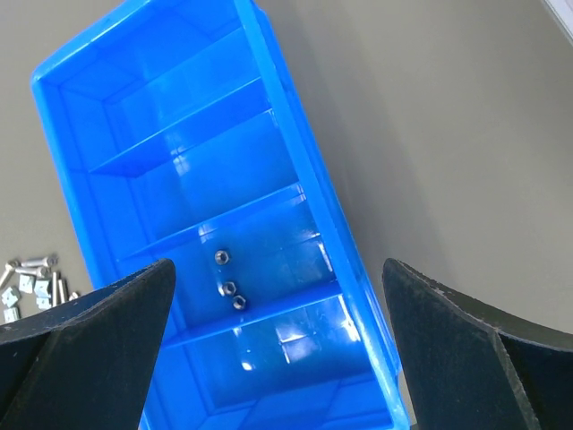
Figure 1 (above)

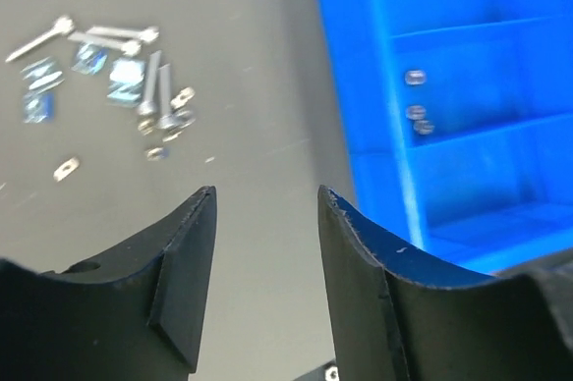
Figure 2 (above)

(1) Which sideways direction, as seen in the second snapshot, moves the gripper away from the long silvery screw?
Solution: right
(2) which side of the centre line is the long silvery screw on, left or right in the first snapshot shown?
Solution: left
